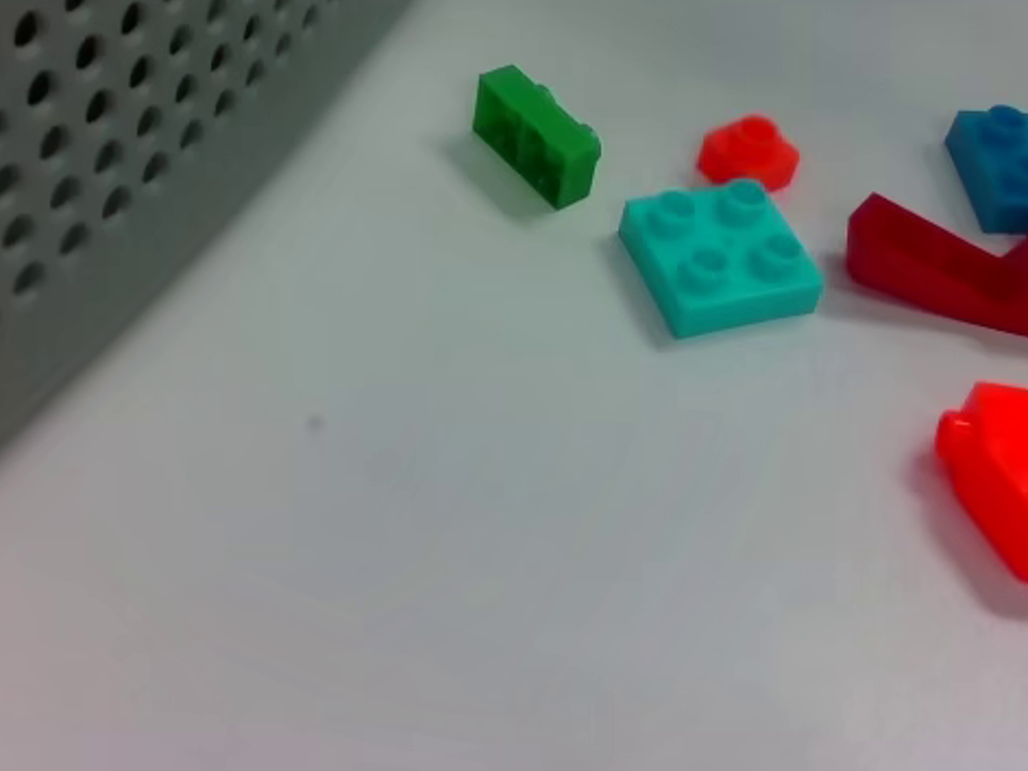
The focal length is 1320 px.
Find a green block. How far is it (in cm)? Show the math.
Pixel: (549, 149)
Opposite edges: (480, 79), (591, 186)
Size in pixels = √((591 - 480)² + (186 - 79)²) = 154 px
Real size ≈ 3.4 cm
Depth = focal length · real size / size in pixels = 1320 · 3.4 / 154 = 29.1 cm
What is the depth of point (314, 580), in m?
0.221
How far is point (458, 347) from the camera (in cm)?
25.9
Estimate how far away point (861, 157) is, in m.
0.309
